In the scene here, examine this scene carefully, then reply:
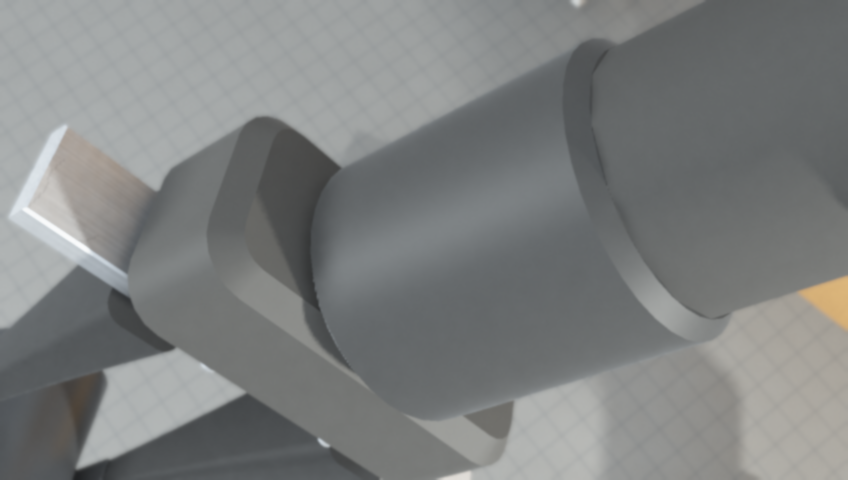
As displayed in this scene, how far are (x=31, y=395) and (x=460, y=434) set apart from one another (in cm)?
14.2

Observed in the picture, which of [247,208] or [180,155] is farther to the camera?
[180,155]

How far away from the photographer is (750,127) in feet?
0.482

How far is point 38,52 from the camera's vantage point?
746 millimetres

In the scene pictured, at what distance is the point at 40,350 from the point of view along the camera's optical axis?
234 mm

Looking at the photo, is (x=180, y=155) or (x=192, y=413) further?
(x=180, y=155)

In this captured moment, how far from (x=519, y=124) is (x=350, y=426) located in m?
0.081

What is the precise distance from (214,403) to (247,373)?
477 millimetres

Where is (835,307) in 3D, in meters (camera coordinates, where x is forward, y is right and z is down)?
(0.668, 0.259, 0.042)

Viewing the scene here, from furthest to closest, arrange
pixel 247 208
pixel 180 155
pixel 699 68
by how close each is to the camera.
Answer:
1. pixel 180 155
2. pixel 247 208
3. pixel 699 68

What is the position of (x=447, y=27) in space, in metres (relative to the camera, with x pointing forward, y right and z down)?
(0.750, 0.017, -0.150)

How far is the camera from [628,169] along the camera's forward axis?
15.8 centimetres

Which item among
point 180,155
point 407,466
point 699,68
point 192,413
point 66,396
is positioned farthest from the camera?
point 180,155

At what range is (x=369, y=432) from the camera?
0.220m

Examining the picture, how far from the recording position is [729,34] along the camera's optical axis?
0.153 m

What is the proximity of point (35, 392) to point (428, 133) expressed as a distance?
0.552ft

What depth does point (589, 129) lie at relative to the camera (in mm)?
163

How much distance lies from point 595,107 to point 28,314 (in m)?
0.157

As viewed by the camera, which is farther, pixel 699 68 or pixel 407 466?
pixel 407 466

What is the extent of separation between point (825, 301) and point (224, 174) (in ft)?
1.834

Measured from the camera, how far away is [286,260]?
0.194 metres

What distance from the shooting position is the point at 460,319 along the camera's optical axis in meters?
0.178

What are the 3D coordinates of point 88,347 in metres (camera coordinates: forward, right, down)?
(0.223, -0.071, 0.023)
